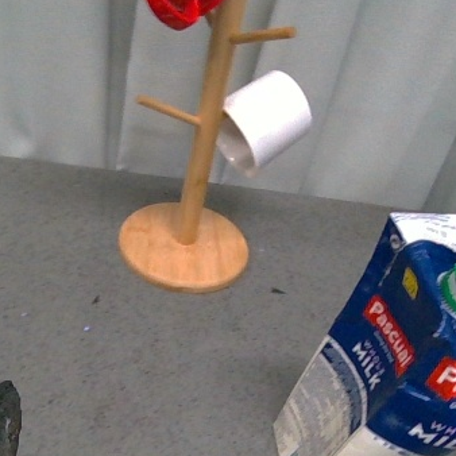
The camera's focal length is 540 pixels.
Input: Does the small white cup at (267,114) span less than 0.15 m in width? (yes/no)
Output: Yes.
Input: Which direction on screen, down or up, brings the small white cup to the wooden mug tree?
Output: Down.
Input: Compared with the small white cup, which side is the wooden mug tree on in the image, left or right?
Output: Left.
